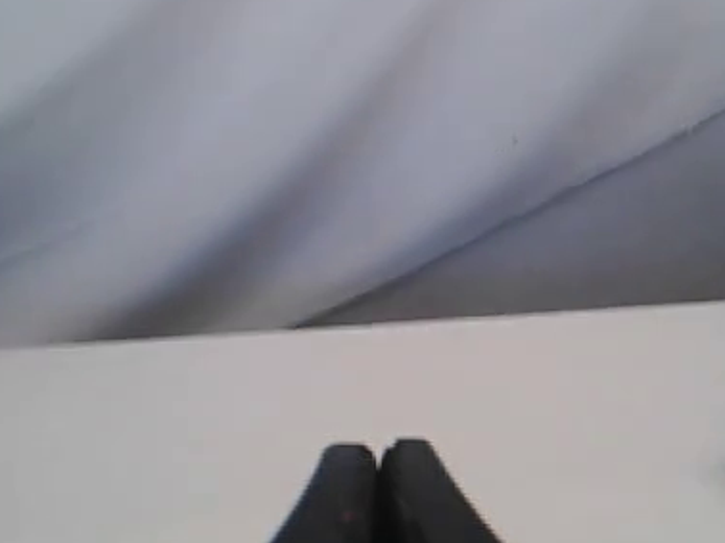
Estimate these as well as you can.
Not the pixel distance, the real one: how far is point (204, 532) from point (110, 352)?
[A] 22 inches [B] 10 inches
[B]

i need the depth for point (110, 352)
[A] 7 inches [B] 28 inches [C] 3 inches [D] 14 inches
[B]

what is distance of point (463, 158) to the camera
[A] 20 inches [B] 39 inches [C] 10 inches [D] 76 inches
[B]

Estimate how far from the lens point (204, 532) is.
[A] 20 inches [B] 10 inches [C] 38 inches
[A]

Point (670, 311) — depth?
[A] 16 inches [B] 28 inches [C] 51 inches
[B]

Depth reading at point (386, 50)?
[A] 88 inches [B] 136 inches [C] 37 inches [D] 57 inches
[C]

